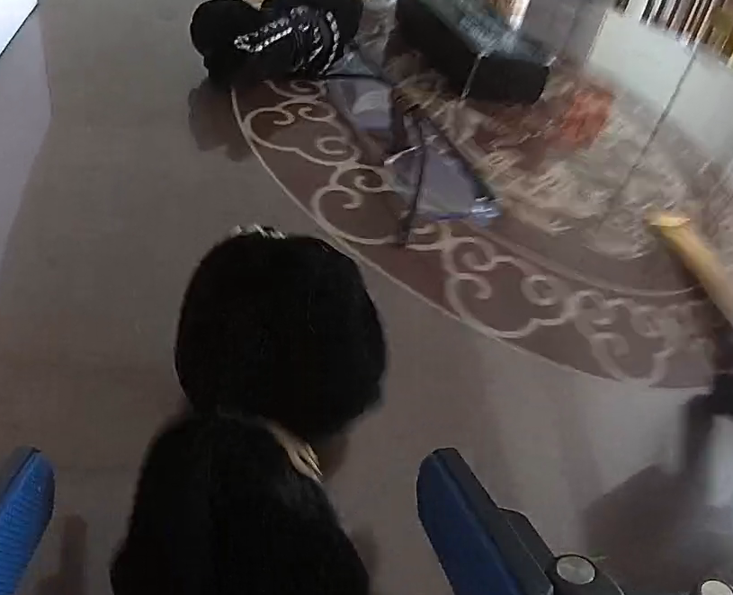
Q: What's the depth of the point at (x=75, y=209) in this frame (mm)? Leave out the unit.
A: 179
Q: how much behind the point at (x=47, y=576) is the dark table at (x=29, y=315)
(Unit: mm) Leave out the unit. Answer 'n/a' if you can't see it.
A: 43
Q: Camera-wise, the point at (x=606, y=432) or the point at (x=230, y=559), which is closer?
A: point at (x=230, y=559)
